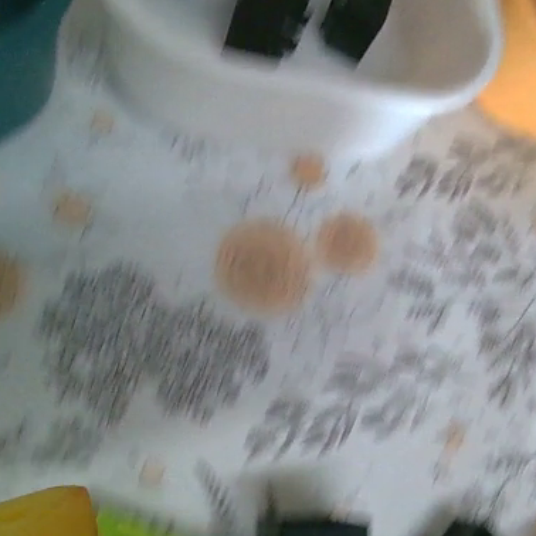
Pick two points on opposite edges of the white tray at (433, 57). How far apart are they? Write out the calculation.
True size ≈ 15.9 cm
Edges: (109, 62), (497, 62)
Size in the image = 497 - 109 = 388 px
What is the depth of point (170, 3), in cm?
24.9
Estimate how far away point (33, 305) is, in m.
0.198
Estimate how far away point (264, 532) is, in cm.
20.4
